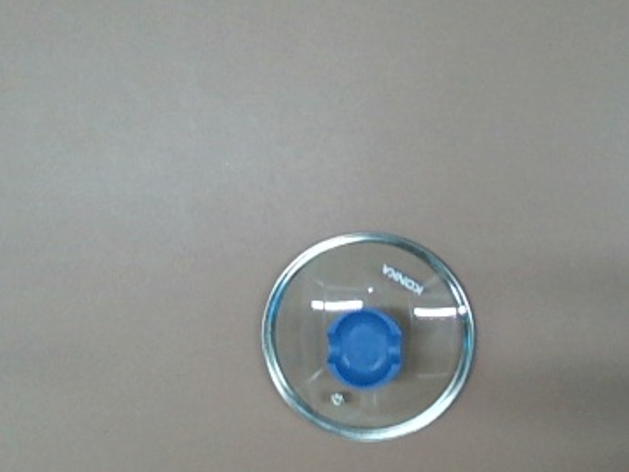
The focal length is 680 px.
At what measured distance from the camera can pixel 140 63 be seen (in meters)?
0.571

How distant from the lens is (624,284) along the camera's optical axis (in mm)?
524

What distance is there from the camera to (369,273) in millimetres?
550

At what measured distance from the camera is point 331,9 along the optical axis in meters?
0.549

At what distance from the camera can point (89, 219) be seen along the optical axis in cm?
58.0

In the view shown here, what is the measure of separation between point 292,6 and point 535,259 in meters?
0.277

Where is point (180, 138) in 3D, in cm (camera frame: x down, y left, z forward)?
(-7.8, 10.8, 56.8)

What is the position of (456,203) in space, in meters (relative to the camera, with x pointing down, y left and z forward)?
(-0.025, -0.114, 0.540)

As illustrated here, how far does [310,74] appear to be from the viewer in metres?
0.553

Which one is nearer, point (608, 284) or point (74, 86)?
point (608, 284)

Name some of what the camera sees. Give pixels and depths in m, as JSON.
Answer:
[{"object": "lid", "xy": [369, 336], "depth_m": 0.497}]

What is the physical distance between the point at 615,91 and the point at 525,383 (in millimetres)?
238

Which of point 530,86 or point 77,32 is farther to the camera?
point 77,32

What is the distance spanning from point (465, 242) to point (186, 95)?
254mm

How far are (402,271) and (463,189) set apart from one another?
81 mm

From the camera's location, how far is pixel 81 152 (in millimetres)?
580

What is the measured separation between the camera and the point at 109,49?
0.574 meters

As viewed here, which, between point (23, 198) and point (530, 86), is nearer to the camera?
point (530, 86)
